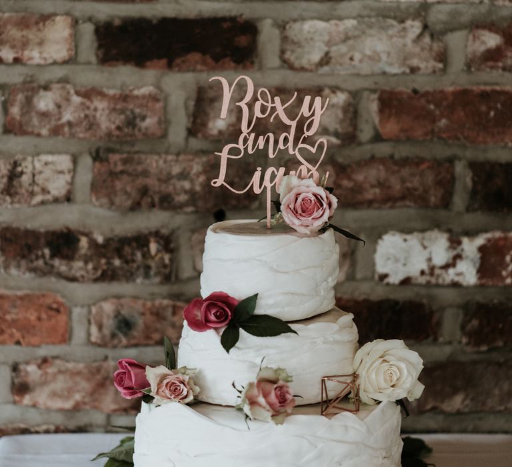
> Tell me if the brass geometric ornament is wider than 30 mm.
yep
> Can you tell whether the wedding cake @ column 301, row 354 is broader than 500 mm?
nope
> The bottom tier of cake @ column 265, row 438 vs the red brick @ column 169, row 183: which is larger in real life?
the bottom tier of cake
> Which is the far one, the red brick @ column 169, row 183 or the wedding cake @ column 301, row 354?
the red brick
